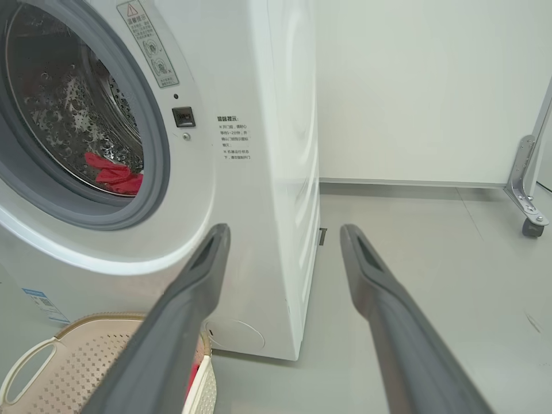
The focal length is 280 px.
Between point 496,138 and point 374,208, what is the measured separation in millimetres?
381

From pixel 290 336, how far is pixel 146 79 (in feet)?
1.380

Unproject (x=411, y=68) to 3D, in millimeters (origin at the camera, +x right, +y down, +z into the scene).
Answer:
(348, -356, 745)

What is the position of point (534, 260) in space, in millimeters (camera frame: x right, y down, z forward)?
(656, 134, 693)

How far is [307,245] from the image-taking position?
60.2 centimetres

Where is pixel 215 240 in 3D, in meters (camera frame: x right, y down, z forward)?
(-0.021, 0.011, 0.097)

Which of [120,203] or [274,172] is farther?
[120,203]

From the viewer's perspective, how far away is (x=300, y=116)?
0.466 meters

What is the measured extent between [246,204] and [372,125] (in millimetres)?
650

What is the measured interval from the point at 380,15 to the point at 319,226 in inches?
22.01

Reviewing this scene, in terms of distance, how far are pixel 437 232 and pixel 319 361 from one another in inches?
21.25

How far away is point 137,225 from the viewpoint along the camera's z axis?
41.0 centimetres

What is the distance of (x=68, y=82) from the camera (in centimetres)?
60.4

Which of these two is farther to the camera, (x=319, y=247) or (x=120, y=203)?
(x=319, y=247)

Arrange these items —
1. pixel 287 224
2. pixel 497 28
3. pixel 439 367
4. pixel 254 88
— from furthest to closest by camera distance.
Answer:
pixel 497 28, pixel 287 224, pixel 254 88, pixel 439 367

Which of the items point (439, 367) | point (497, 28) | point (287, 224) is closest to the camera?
point (439, 367)

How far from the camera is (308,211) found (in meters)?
0.605

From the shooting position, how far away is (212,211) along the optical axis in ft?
1.135

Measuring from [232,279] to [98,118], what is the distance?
1.668 ft

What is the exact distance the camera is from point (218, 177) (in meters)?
0.319

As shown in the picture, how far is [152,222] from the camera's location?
40.2cm

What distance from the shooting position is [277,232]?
34.8cm

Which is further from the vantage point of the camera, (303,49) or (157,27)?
(303,49)
